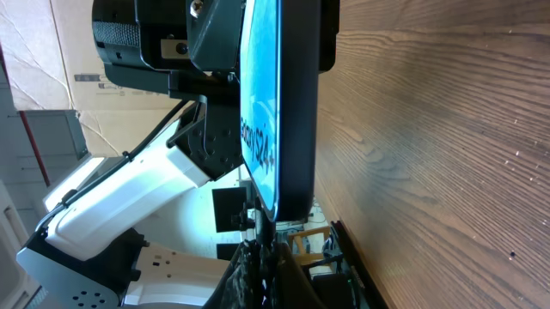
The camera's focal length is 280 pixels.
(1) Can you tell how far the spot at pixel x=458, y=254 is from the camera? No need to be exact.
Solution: 26 centimetres.
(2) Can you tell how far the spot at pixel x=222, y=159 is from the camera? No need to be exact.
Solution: 26 centimetres.
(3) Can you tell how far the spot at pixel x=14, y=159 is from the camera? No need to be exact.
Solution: 279 centimetres.
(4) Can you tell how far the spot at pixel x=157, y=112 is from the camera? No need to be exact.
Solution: 81 centimetres.
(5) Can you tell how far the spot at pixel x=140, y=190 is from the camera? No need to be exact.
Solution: 28 centimetres.
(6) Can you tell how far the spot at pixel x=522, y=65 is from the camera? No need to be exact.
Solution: 19 centimetres.
